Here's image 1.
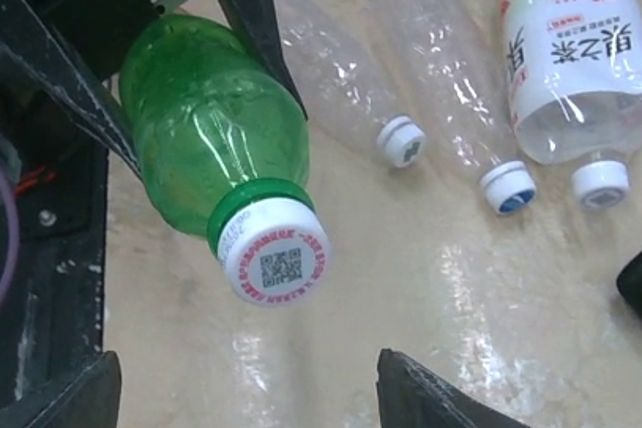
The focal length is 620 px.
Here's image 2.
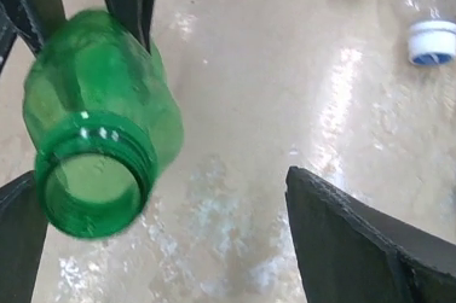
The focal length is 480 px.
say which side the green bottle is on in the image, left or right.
Left
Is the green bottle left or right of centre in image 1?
Left
